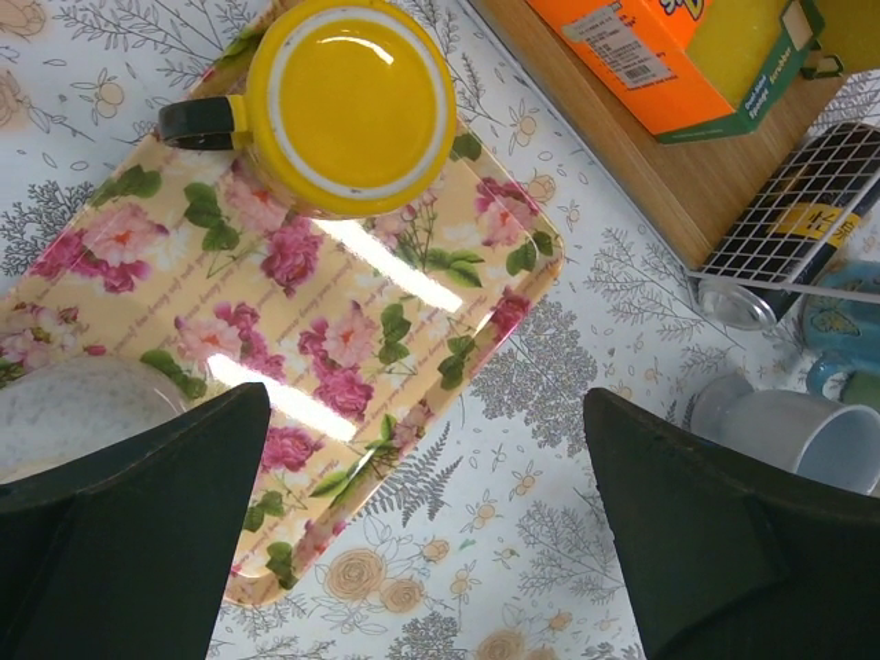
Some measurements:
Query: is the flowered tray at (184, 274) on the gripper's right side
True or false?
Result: False.
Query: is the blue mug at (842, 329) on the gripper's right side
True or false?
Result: True.
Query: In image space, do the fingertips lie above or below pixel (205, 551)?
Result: Above.
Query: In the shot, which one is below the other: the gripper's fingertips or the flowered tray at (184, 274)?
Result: The gripper's fingertips.
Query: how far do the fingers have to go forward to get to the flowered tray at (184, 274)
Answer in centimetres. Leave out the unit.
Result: 11.8
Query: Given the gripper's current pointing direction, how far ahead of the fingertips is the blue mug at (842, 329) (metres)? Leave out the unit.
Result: 0.179
